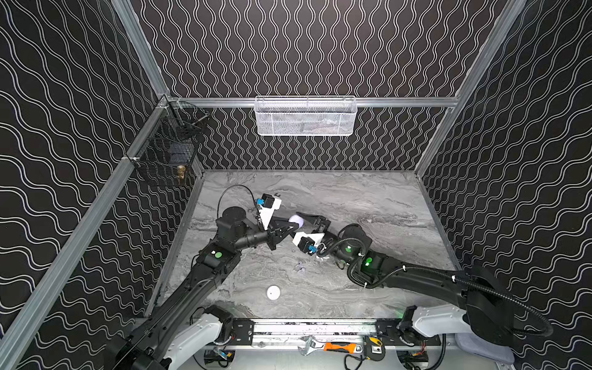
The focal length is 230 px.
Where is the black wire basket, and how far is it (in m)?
(168, 150), 0.931 m
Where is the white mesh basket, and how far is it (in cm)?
(325, 118), 96.5 cm
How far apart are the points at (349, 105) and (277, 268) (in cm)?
71.3
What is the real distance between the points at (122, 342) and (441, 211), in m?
1.213
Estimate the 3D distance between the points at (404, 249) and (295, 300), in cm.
49.0
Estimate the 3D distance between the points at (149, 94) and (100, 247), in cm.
56.9
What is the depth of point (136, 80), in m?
0.789
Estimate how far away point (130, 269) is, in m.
0.754
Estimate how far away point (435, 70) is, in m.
0.876
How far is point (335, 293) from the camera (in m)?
0.844
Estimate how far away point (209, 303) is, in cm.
81.5
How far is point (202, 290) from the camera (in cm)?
49.1
